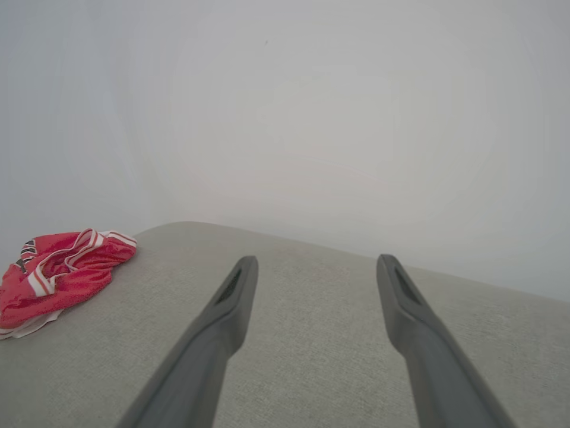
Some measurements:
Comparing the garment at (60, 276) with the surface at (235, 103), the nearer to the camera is the garment at (60, 276).
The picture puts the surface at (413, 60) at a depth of 446 millimetres.
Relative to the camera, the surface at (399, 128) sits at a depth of 496 millimetres.
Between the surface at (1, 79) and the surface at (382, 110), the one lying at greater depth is the surface at (1, 79).
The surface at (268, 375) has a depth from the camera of 286 millimetres.
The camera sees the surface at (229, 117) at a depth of 672 millimetres.
